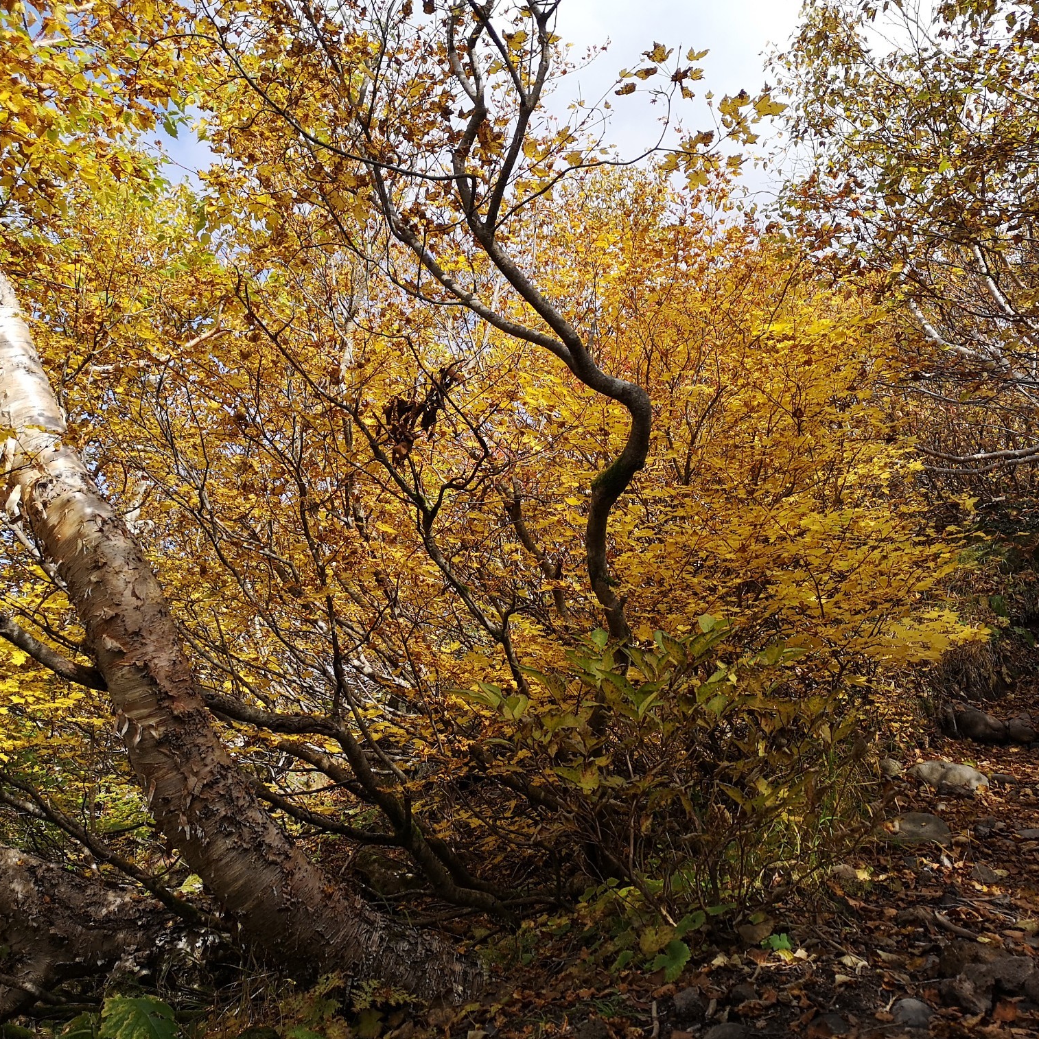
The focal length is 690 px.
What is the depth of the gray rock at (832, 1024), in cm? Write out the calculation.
Edges: (808, 1031), (851, 1026)
True span: about 16.0 cm
Span in the image = sqrt((851 - 808)^2 + (1031 - 1026)^2) = 43 px
Depth = focal length * true span / span in the image = 690 * 16.0 / 43 = 256.7 cm
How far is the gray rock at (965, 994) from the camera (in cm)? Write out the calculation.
Edges: (939, 984), (991, 1005)
True span: about 21.8 cm
Span in the image = sqrt((991 - 939)^2 + (1005 - 984)^2) = 56 px
Depth = focal length * true span / span in the image = 690 * 21.8 / 56 = 268.6 cm
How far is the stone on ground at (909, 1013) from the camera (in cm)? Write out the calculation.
Edges: (891, 1013), (933, 1013)
True span: about 15.6 cm
Span in the image = 933 - 891 = 42 px
Depth = focal length * true span / span in the image = 690 * 15.6 / 42 = 256.3 cm
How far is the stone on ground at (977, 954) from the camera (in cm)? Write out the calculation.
Edges: (939, 974), (1005, 951)
True span: about 29.3 cm
Span in the image = sqrt((1005 - 939)^2 + (974 - 951)^2) = 70 px
Depth = focal length * true span / span in the image = 690 * 29.3 / 70 = 288.8 cm
